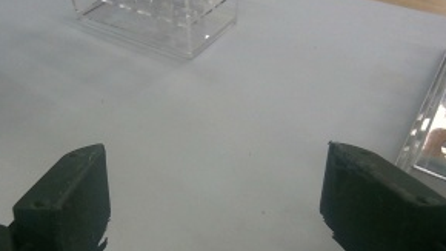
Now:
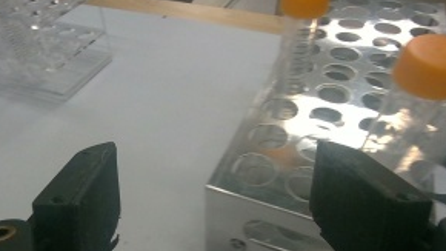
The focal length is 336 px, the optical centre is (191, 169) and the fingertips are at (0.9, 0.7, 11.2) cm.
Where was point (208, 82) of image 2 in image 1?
[342, 56]
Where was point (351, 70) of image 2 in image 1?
out of view
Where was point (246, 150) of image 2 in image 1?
out of view
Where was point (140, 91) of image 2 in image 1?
[269, 57]
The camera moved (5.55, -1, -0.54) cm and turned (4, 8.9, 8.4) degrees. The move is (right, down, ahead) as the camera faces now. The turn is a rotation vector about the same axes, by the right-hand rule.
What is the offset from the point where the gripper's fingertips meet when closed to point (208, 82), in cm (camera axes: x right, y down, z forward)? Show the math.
In image 1: (342, 56)
Lens distortion: small
With the camera's turn undone = (342, 56) rotated by (-4, -8.9, -8.4) degrees = (266, 71)
Parallax in x = 266 − 208 = 58 px
Pixels from centre = 266 − 191 = 75 px
Depth = (focal length × move right − pixels from centre × move ahead) / parallax = (336 × 5.55 − 75 × (-0.54)) / 58 = (1864.8 − (-40.5)) / 58 = 1905.3 / 58 = 32.9 cm
Right of the camera = (x − centre x) × depth / focal length = (208 − 191) × 32.9 / 336 = 1.7 cm
Down from the camera = (y − centre y) × depth / focal length = (82 − 169) × 32.9 / 336 = -8.5 cm
Offset = (right, down, depth) − fingertips = (1.7, -8.5, 32.9) − (0.9, 0.7, 11.2) = (0.8, -9.2, 21.7) cm
Would closing now pinch that exact spot? no
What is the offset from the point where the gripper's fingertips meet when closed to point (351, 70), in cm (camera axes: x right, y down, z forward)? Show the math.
In image 1: out of view, so can't triangulate
Estimated depth ≈ 19.8 cm
Right of the camera = (x − centre x) × depth / focal length = (351 − 191) × 19.8 / 336 = 9.4 cm
Down from the camera = (y − centre y) × depth / focal length = (70 − 169) × 19.8 / 336 = -5.8 cm
Offset = (right, down, depth) − fingertips = (9.4, -5.8, 19.8) − (0.9, 0.7, 11.2) = (8.5, -6.5, 8.6) cm
Would closing now pinch that exact spot? no
